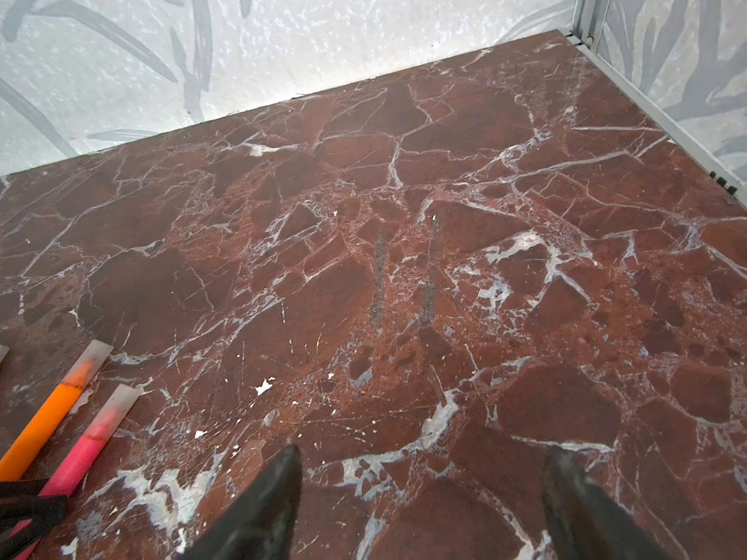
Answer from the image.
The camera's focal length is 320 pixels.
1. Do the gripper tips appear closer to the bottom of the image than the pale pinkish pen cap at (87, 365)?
yes
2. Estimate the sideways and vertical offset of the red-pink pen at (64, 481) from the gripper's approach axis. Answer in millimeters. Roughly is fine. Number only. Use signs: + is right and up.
[-238, -127]
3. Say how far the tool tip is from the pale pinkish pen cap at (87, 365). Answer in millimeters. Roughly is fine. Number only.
317
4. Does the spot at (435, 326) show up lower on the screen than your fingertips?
no
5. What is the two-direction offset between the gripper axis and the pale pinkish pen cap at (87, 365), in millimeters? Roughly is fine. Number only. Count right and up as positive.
[-267, -92]
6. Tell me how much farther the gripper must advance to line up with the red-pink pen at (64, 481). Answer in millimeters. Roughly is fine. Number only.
77
